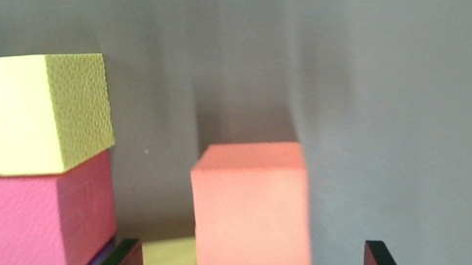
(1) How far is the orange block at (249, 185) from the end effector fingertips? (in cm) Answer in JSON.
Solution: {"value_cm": 3.6}
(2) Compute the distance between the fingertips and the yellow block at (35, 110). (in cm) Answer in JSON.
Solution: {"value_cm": 13.0}
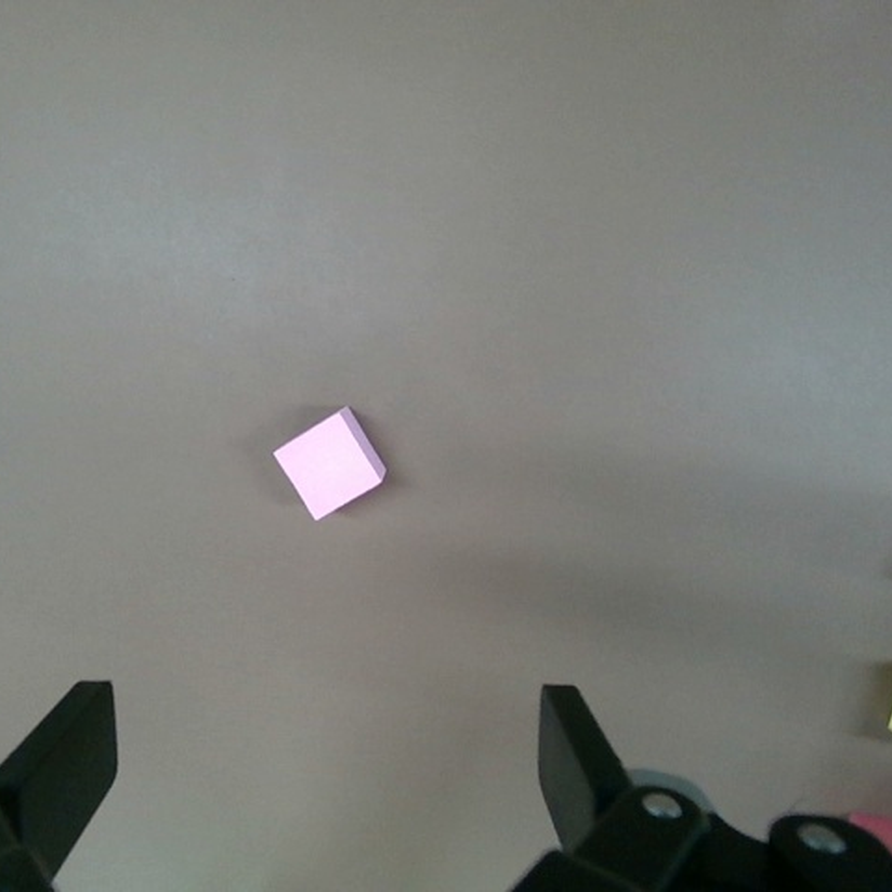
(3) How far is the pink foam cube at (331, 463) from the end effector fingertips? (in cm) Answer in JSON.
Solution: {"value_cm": 38.3}
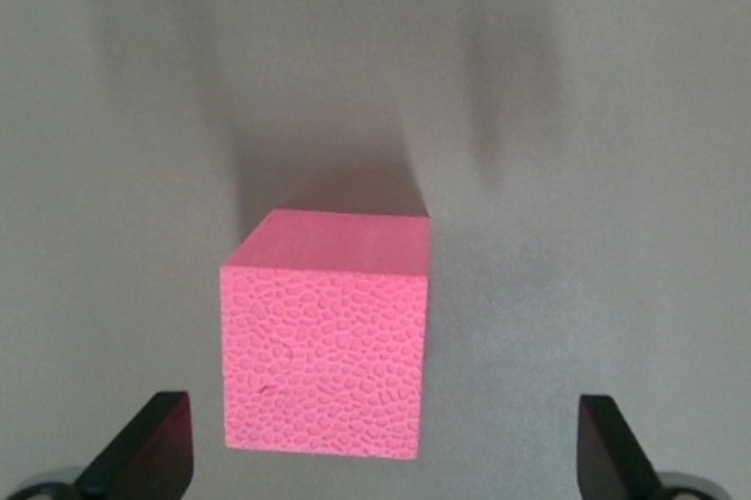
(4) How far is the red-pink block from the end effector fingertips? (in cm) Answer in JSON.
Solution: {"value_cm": 4.5}
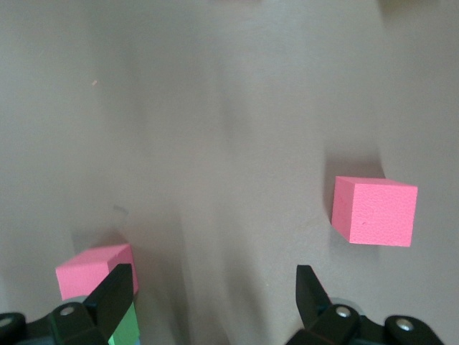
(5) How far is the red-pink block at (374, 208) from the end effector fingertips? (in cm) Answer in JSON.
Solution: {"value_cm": 18.3}
